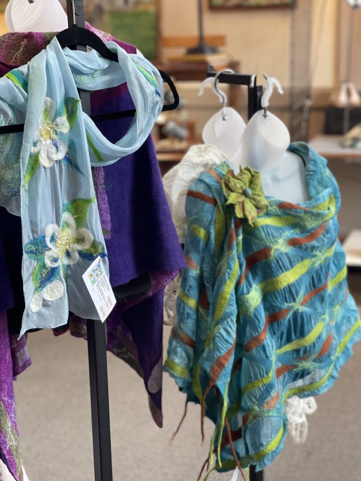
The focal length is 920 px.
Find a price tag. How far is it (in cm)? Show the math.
Location: (100, 288)
Opposite edges: (94, 261), (107, 317)
Apparent size = √((107 - 94)² + (317 - 261)²) = 57 px
True size ≈ 10.2 cm
Distance from the camera = focal length × true size / apparent size = 920 × 10.2 / 57 = 164.6 cm
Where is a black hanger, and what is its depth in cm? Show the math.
Location: (85, 41)
Opposite edges: (59, 31), (117, 55)
Apparent size = √((117 - 59)² + (55 - 31)²) = 63 px
True size ≈ 10.9 cm
Distance from the camera = focal length × true size / apparent size = 920 × 10.9 / 63 = 159.2 cm
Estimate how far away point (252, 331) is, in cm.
188.3
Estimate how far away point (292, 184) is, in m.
2.013
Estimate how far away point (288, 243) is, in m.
1.921
